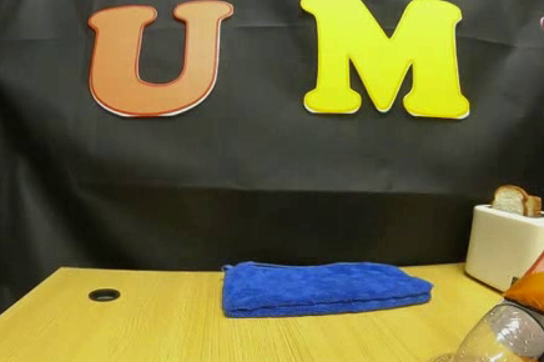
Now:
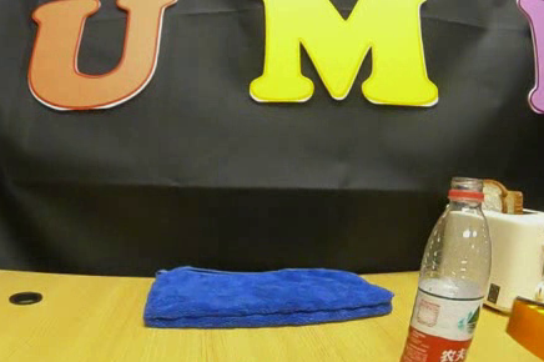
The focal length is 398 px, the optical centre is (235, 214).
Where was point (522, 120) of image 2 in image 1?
[541, 131]
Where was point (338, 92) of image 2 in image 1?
[383, 105]
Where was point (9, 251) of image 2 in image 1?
[71, 250]
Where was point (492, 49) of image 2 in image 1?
[517, 65]
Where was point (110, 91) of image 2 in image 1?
[173, 100]
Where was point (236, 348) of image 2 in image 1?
[309, 334]
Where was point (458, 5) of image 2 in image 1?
[488, 23]
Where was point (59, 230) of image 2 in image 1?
[125, 230]
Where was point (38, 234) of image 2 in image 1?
[103, 233]
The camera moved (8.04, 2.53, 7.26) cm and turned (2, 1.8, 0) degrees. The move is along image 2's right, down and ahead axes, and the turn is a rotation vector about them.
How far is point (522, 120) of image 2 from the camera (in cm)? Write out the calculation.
In image 1: (541, 131)
Lens distortion: too large to triangulate
Estimated depth: about 58.3 cm
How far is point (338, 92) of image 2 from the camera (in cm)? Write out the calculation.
In image 1: (383, 105)
Lens distortion: too large to triangulate
Estimated depth: about 62.2 cm
